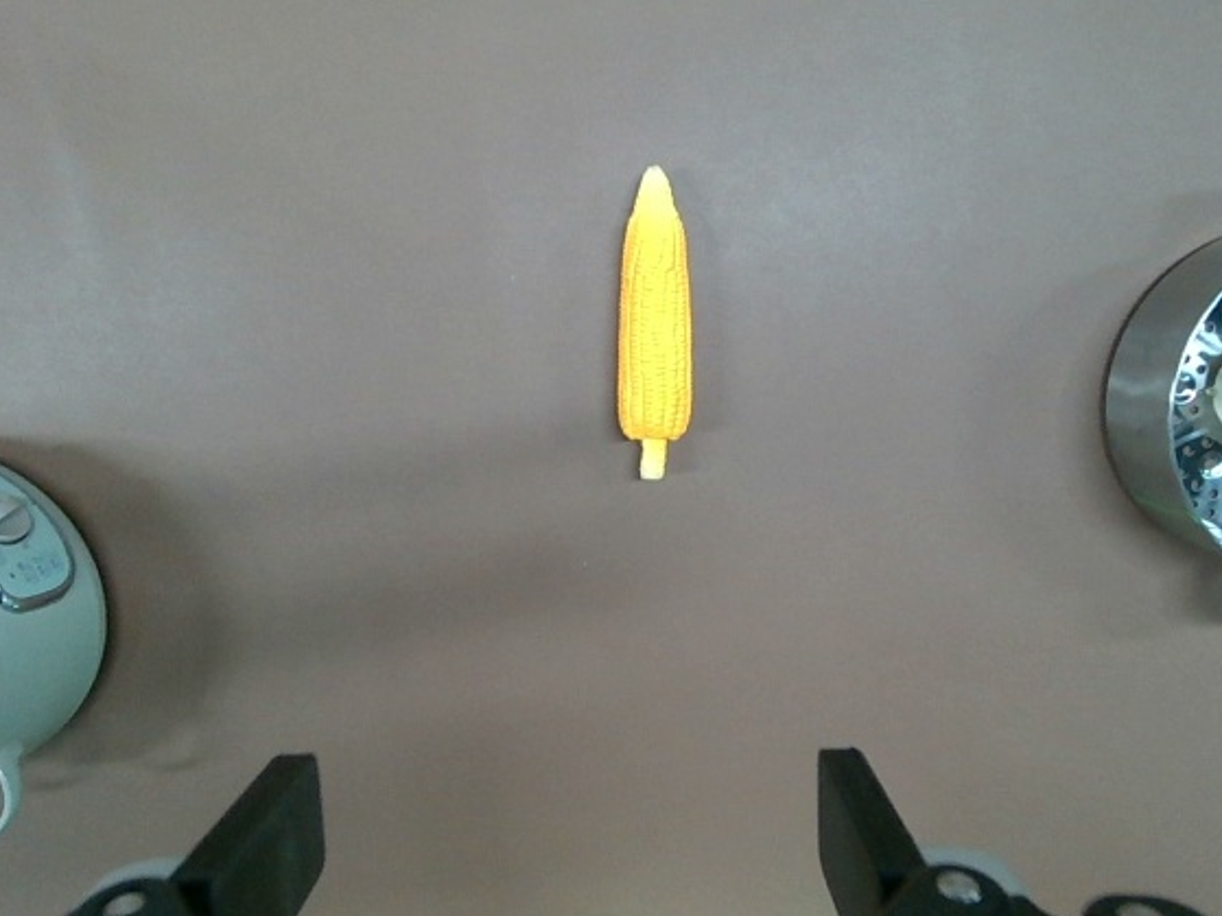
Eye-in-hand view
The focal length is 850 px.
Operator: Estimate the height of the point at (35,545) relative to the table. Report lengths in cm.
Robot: It's 7.5 centimeters up.
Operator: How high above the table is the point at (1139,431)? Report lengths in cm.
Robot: It's 3.8 centimeters up.
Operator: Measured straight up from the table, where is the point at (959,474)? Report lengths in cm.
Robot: It's 0.0 centimeters up.
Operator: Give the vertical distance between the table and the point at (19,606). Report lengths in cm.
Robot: Its height is 10.3 centimeters.
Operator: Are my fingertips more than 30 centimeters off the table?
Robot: yes
